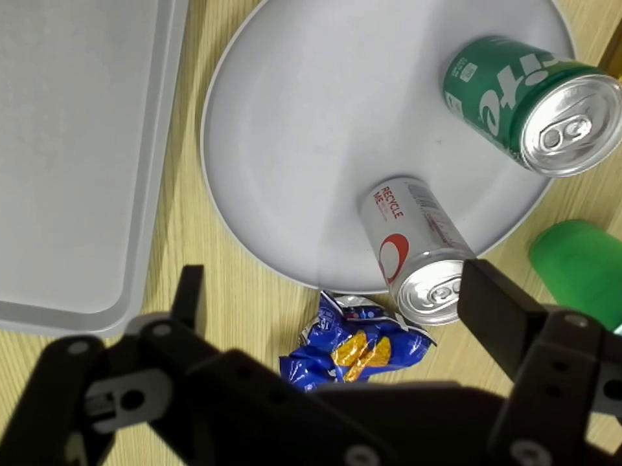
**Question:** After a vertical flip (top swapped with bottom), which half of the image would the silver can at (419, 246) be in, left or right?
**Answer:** Right.

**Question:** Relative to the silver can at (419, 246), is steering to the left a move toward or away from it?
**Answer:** Away from.

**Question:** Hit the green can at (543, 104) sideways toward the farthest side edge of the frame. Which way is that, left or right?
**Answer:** Left.

